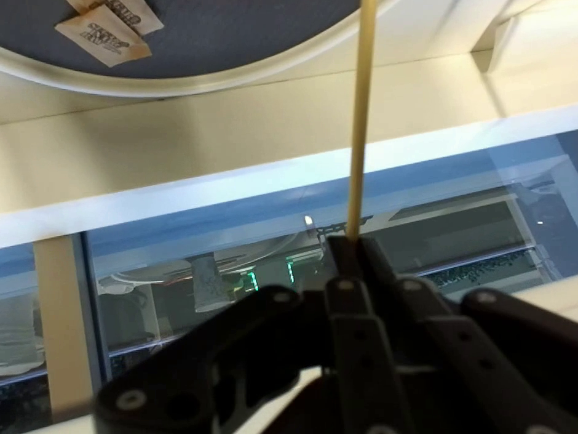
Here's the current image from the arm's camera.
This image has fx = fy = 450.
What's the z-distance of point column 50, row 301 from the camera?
About 513 mm.
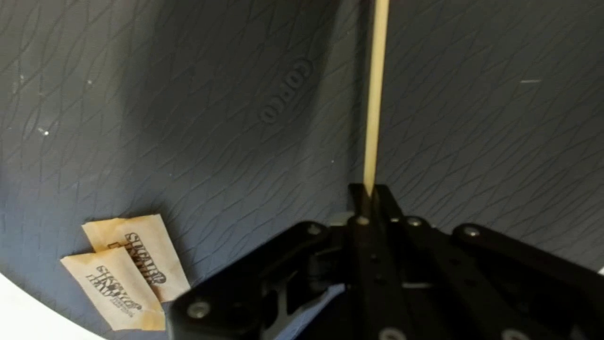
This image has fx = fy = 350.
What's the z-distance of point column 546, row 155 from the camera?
About 177 mm.
